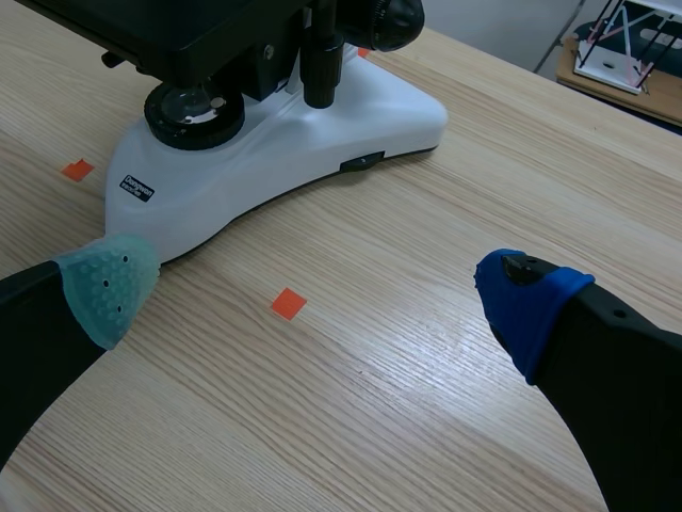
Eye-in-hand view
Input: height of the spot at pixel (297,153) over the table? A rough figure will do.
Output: It's 49 millimeters up.
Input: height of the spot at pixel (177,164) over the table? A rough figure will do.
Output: Its height is 65 millimeters.
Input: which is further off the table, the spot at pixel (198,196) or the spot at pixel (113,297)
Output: It's the spot at pixel (113,297).
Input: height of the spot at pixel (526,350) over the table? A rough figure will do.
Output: Its height is 193 millimeters.
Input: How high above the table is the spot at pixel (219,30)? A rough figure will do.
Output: It's 182 millimeters up.
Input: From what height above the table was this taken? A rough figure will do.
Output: The camera is at 282 millimeters.
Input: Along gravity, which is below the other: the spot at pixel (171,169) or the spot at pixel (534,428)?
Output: It's the spot at pixel (534,428).
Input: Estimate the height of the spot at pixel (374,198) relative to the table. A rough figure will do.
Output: It's 0 millimeters up.
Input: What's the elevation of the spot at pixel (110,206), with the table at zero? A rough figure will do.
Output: It's 46 millimeters up.
